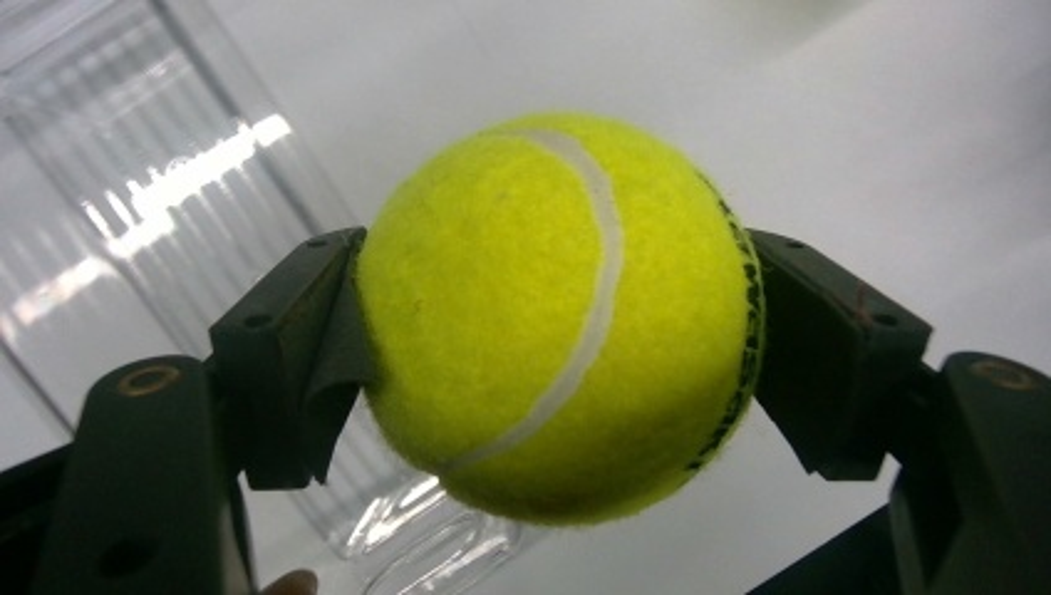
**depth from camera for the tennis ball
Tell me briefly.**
From the lens, the tennis ball is about 0.074 meters away.

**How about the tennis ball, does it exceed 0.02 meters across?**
Yep

